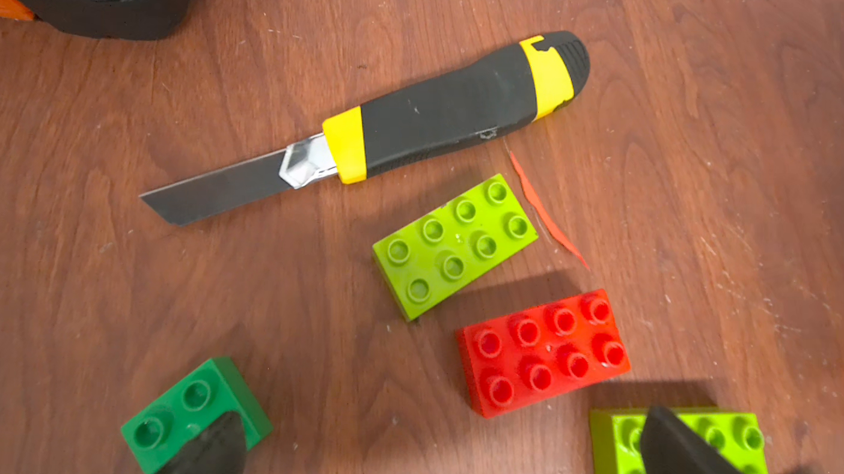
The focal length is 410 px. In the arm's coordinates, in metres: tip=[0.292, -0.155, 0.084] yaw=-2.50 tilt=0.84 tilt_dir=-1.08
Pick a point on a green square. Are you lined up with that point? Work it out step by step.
Green square: at (174, 413)
Where the gripper would land if lowered straight down: (419, 392)
Error right in the picture ~ -0.082 m
Error up in the picture ~ -0.003 m
Picture right, in the arm's axes = (cos(yaw), sin(yaw)) = (cos(-2.50), sin(-2.50)) = (-0.801, -0.598)
Picture up, in the arm's axes = (-sin(yaw), cos(yaw)) = (0.598, -0.801)
Move = error right * picture right + error up * picture up = -0.082 * (-0.801, -0.598) + (-0.003) * (0.598, -0.801) = (0.064, 0.051) m
Target = tip + move = (0.292, -0.155) + (0.064, 0.051) = (0.356, -0.104) m
Distance to move = sqrt(0.064**2 + 0.051**2) = 0.082 m
Lined up (within 0.02 m)? 0.082 >= 0.02, so no
